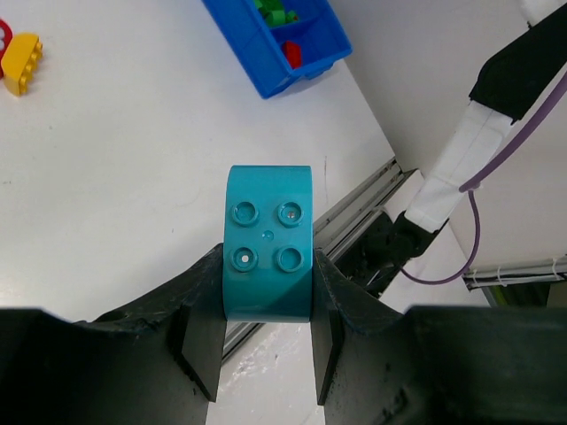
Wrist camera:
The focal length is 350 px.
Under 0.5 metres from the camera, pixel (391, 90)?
No
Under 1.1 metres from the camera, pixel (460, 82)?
Yes
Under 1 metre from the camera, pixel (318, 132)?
Yes
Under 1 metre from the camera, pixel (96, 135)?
Yes
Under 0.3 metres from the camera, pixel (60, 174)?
No
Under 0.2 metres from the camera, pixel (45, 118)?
No
